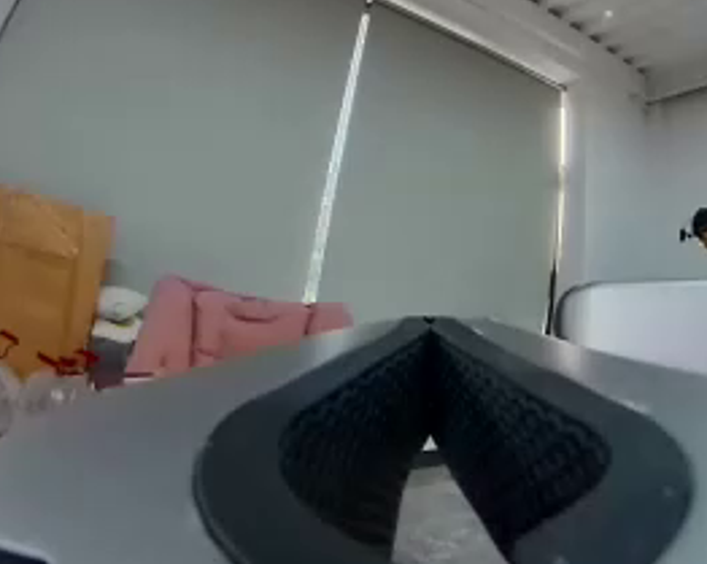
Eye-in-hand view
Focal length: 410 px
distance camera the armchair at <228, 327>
about 1.29 meters

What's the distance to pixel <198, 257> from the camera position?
about 1.84 meters

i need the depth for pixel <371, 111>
about 2.06 meters

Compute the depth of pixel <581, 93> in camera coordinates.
about 2.48 meters

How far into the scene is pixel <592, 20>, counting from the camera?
about 2.10 meters

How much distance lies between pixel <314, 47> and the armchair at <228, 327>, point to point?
about 1.48 meters

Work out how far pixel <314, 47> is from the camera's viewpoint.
about 1.89 meters

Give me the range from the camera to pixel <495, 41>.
about 2.22 meters

